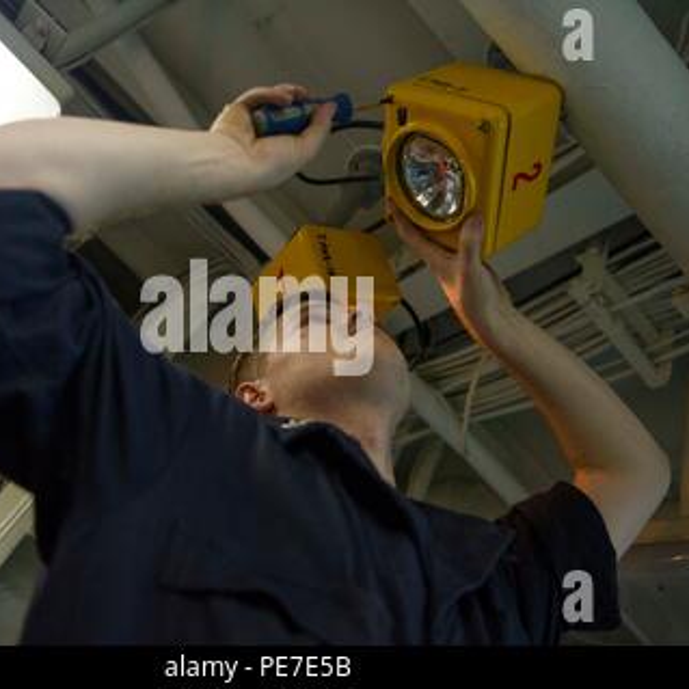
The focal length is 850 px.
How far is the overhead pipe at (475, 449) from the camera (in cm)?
197.6
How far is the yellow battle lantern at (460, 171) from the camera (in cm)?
118.2
